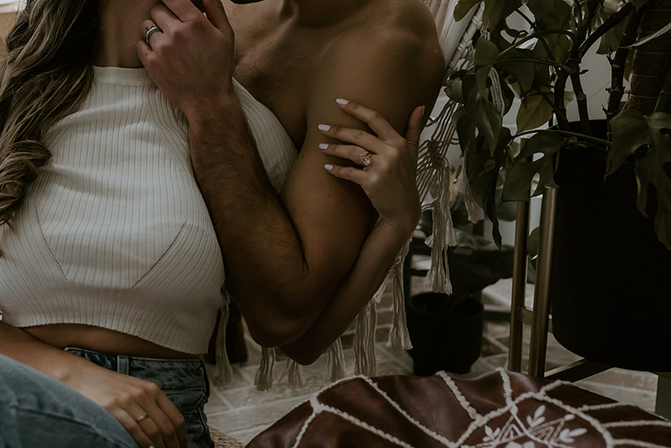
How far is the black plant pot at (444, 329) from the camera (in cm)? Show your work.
Endpoints: (429, 291), (429, 375)
Actual span ≈ 17.2 cm
Span in the image = 375 - 291 = 84 px
Focal length ≈ 1020 px
Depth = focal length × actual span / span in the image = 1020 × 17.2 / 84 = 208.9 cm
